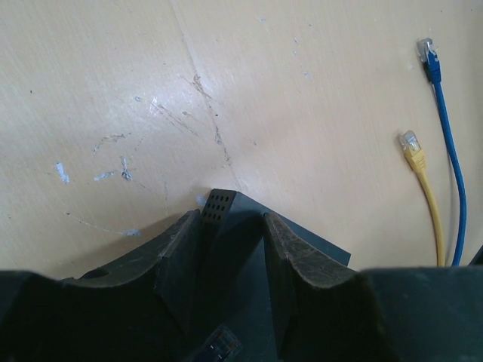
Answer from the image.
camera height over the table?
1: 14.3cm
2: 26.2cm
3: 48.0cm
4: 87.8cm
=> 1
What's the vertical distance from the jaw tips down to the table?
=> 1.6cm
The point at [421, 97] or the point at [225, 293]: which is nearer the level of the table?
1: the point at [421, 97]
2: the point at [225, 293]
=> 1
